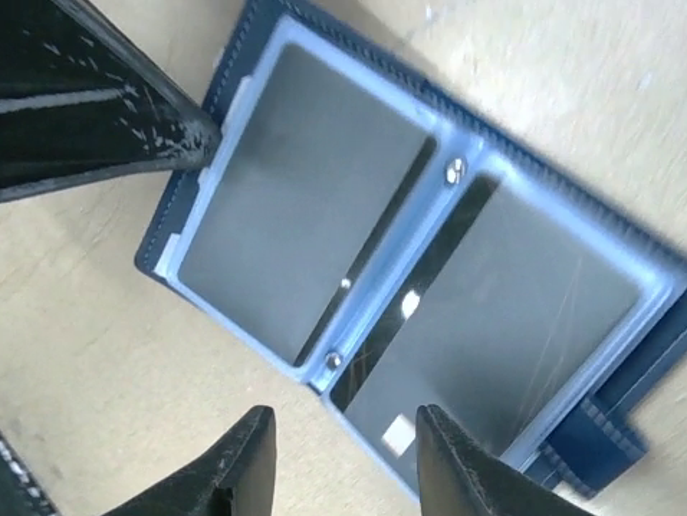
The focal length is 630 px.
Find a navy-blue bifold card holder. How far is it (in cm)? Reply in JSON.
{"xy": [378, 240], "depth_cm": 18.0}
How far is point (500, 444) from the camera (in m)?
0.170
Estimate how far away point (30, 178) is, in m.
0.168
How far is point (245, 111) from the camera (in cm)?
18.8
